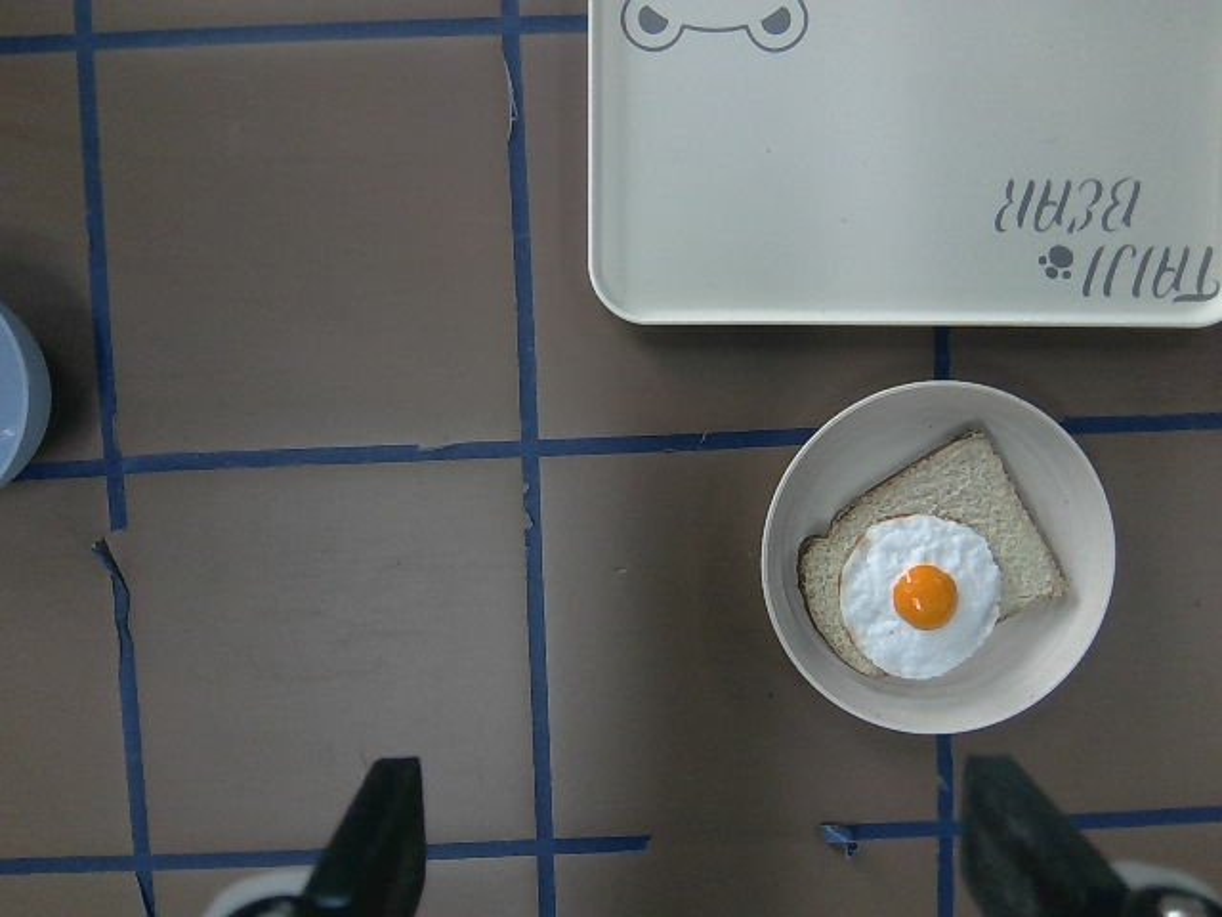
Is the plate at pixel 905,421's width bigger than 0.1m? True or false?
True
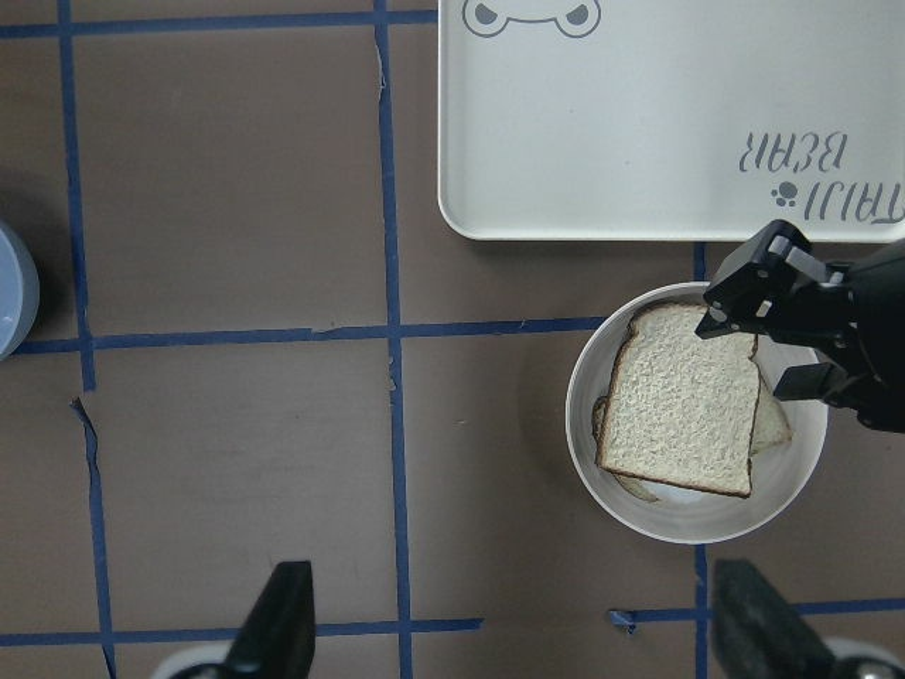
Is the bread at pixel 680,406's width bigger than 0.2m? True or false?
False
